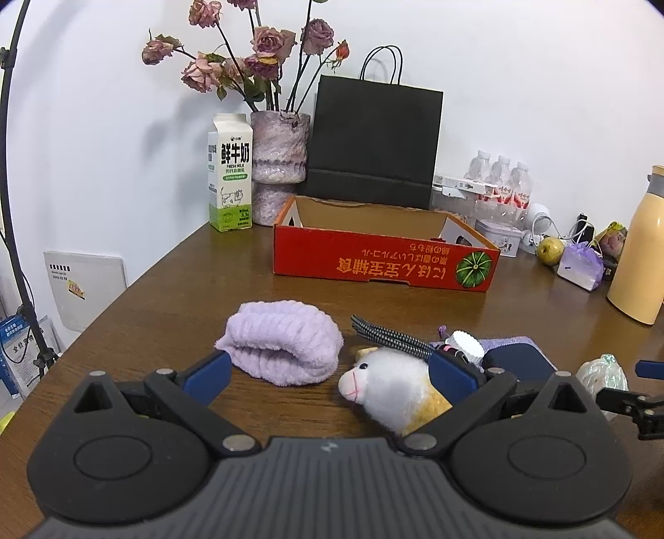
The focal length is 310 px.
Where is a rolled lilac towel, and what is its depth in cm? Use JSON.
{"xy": [282, 344], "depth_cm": 21.3}
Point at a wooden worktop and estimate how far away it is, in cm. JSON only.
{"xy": [174, 286], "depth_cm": 36.0}
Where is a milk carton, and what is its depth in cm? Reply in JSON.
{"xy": [230, 174], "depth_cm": 53.8}
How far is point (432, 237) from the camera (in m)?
0.622
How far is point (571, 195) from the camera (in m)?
0.684
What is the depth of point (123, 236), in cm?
74.7
